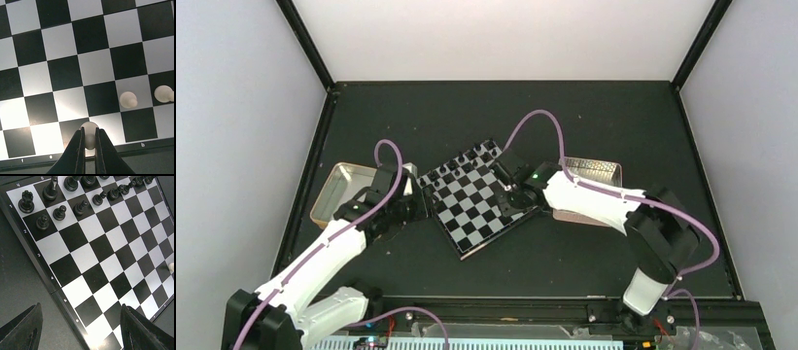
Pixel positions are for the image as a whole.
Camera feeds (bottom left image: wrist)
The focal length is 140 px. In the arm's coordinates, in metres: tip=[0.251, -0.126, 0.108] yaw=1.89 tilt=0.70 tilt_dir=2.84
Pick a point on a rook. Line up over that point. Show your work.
Rook: at (26, 202)
Spot straight below the gripper: (49, 296)
Error right in the picture ≈ -0.035 m
Error up in the picture ≈ 0.101 m
Picture right, in the arm's axes = (cos(yaw), sin(yaw)) = (cos(1.89), sin(1.89)) = (-0.314, 0.949)
Picture up, in the arm's axes = (-sin(yaw), cos(yaw)) = (-0.949, -0.314)
Move = error right × picture right + error up × picture up = -0.035 × (-0.314, 0.949) + 0.101 × (-0.949, -0.314) = (-0.085, -0.065) m
Target = tip + move = (0.251, -0.126) + (-0.085, -0.065) = (0.166, -0.191) m
Distance to move = √((-0.085)² + (-0.065)²) = 0.107 m
Lined up to begin with (within 0.02 m)? 0.107 ≥ 0.02, so no
